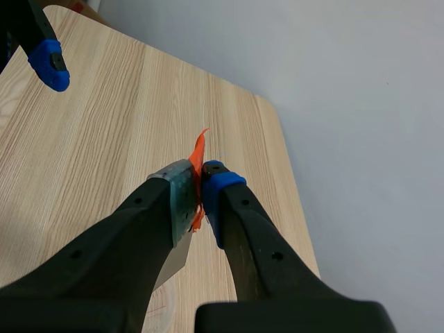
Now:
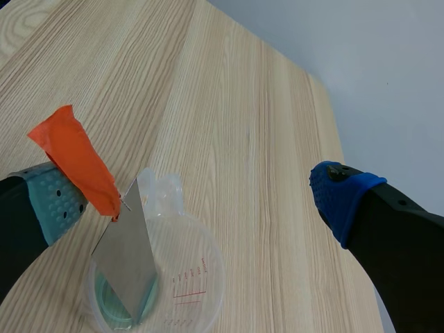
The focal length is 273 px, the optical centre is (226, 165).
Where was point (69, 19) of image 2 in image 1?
[36, 100]
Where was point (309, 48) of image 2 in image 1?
[252, 72]
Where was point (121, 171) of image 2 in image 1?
[96, 222]
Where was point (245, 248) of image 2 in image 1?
[205, 263]
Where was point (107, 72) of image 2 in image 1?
[74, 140]
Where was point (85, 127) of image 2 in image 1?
[63, 192]
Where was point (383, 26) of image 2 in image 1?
[309, 50]
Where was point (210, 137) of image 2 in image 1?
hidden
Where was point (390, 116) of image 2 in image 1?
[329, 123]
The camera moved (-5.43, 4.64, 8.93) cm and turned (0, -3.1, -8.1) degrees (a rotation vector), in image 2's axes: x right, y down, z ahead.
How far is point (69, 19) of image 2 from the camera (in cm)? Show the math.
In image 1: (36, 100)
Lens distortion: small
Corrected for the turn = (36, 100) rotated by (0, 3.1, 8.1) degrees = (68, 78)
Disparity in y = 78 - 19 = 59 px
Pixels from centre = 78 - 165 = -87 px
Depth = (focal length * move down - pixels from centre * move ahead) / disparity = (273 * 4.64 - (-87) * 8.93) / 59 = (1266.72 - (-776.91)) / 59 = 2043.63 / 59 = 34.6 cm
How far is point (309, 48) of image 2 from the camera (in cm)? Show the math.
In image 1: (252, 72)
Lens distortion: small
Corrected for the turn = (252, 72) rotated by (0, 3.1, 8.1) degrees = (280, 77)
Disparity in x = 280 - 309 = -29 px
Pixels from centre = 280 - 226 = 54 px
Depth = (focal length * move right - pixels from centre * move ahead) / disparity = (273 * (-5.43) - 54 * 8.93) / (-29) = (-1482.39 - 482.22) / (-29) = -1964.61 / (-29) = 67.7 cm
